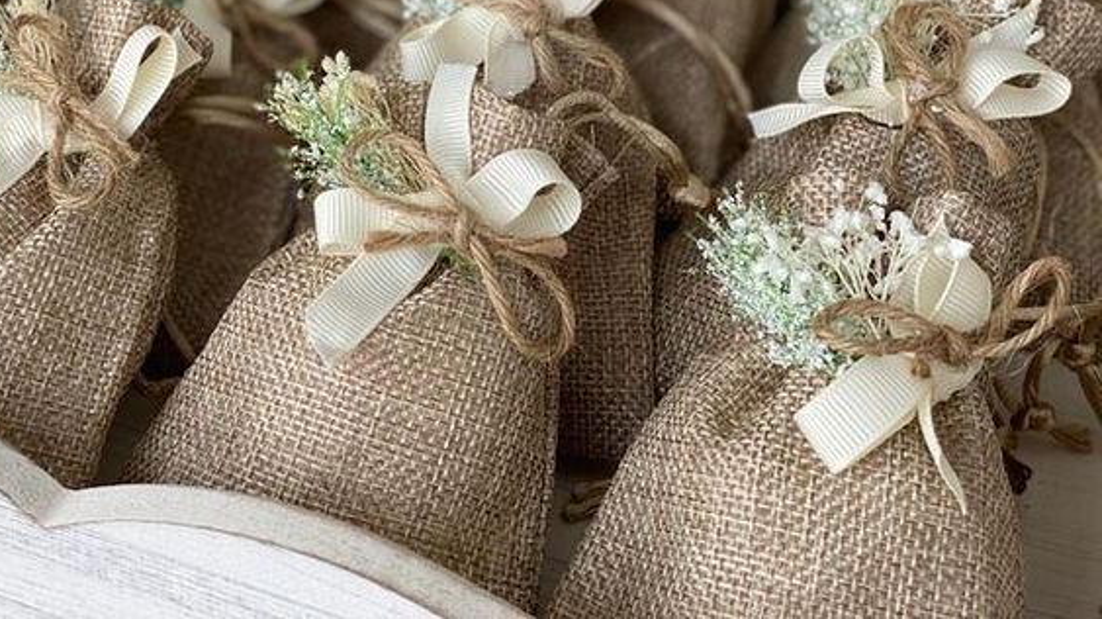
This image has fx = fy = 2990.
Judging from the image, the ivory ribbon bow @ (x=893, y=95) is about 63 mm long.
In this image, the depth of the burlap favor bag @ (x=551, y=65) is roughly 605 mm.
